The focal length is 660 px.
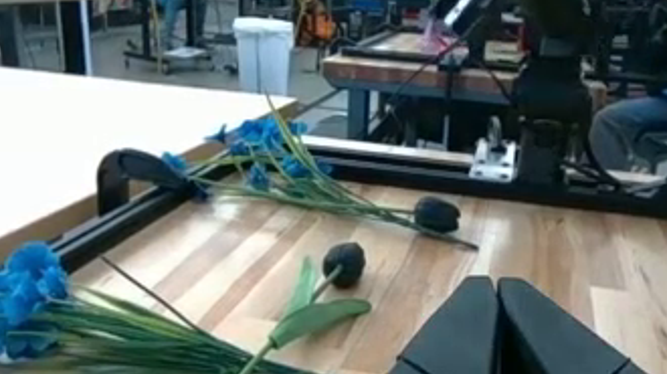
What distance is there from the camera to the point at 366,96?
185.0cm

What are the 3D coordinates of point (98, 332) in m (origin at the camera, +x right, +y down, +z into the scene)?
(-0.143, 0.090, 0.430)

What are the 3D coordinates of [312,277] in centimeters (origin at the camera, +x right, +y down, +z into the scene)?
(-1.5, 7.1, 51.9)

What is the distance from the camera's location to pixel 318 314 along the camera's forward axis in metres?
0.464

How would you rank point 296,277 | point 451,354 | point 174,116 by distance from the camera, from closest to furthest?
point 451,354, point 296,277, point 174,116

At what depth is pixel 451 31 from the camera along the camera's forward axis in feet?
1.888

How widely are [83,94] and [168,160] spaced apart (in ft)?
1.813

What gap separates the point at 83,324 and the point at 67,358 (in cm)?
2.3

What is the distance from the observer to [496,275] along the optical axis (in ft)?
1.804

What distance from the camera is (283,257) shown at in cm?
58.3

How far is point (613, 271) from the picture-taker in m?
0.560

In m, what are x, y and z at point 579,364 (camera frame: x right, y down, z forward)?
(0.027, 0.020, 0.069)

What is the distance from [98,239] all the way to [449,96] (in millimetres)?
1292

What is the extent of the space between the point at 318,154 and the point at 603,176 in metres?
0.354

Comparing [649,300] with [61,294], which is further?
[649,300]

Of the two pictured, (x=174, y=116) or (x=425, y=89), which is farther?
(x=425, y=89)

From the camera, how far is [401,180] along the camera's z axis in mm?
774

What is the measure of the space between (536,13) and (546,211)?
22.3 cm

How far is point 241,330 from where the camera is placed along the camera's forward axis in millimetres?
469

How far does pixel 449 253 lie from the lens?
595mm

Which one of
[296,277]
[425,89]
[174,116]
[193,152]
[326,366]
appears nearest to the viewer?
[326,366]

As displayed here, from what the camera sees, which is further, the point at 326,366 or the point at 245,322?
the point at 245,322

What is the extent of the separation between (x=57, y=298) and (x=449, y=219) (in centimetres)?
34.2
